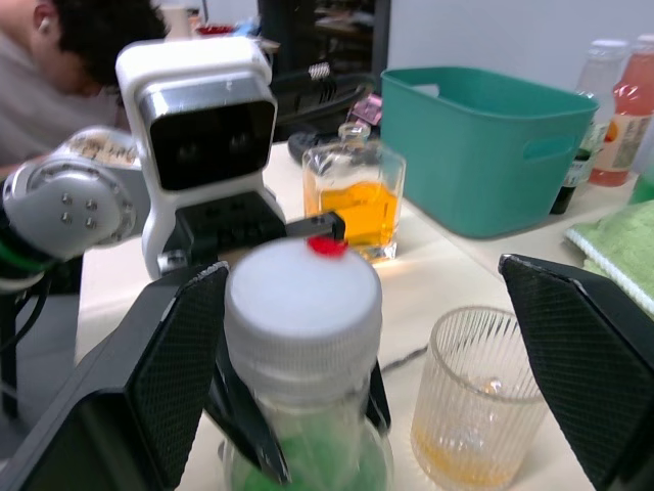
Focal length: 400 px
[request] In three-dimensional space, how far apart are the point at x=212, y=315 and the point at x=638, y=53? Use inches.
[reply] Roughly 25.2 inches.
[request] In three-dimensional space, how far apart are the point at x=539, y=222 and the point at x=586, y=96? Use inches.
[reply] Roughly 6.0 inches.
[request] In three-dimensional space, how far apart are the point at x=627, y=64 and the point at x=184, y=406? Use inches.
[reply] Roughly 25.7 inches.
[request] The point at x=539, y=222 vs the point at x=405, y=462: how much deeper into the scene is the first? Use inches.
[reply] Roughly 9.6 inches.
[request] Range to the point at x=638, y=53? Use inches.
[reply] Roughly 19.7 inches.
